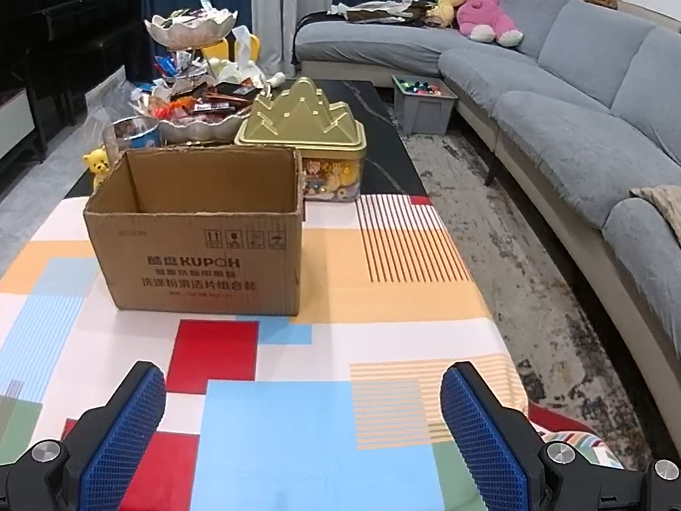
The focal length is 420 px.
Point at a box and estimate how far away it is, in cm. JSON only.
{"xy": [186, 227], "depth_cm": 40.2}
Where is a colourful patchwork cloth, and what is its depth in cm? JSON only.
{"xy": [302, 509], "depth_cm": 31.1}
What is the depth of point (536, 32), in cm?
184.6
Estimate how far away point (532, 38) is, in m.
1.876
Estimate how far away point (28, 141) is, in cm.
160.4
